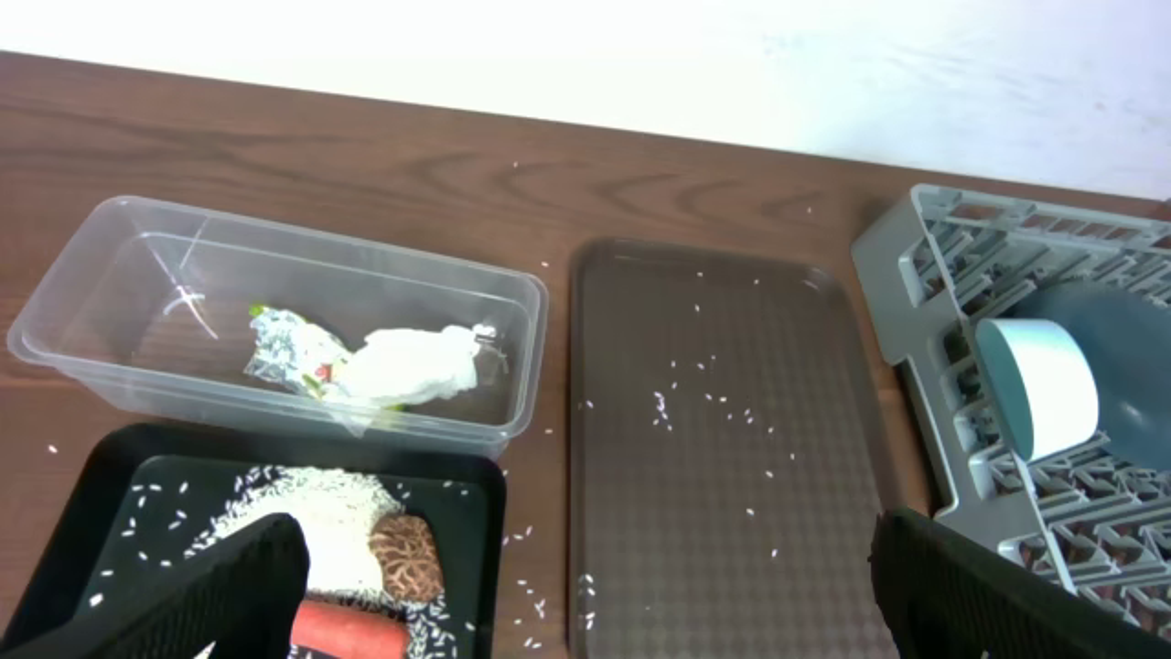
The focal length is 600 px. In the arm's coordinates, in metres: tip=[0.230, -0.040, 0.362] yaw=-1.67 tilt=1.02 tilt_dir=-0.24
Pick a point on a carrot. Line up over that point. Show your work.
Carrot: at (343, 632)
Where the gripper would land: (460, 654)
Gap right in the image ≈ -0.074 m
Gap up in the image ≈ 0.009 m
Image right, in the arm's axes = (cos(yaw), sin(yaw)) = (cos(-1.67), sin(-1.67)) = (-0.099, -0.995)
Image up, in the arm's axes = (-sin(yaw), cos(yaw)) = (0.995, -0.099)
Move = gap right · image right + gap up · image up = -0.074 · (-0.099, -0.995) + 0.009 · (0.995, -0.099) = (0.016, 0.073) m
Target = tip + move = (0.230, -0.040) + (0.016, 0.073) = (0.246, 0.033) m
Length of the move = √(0.016² + 0.073²) = 0.075 m
Lined up before moving (within 0.02 m)? 0.075 ≥ 0.02, so no
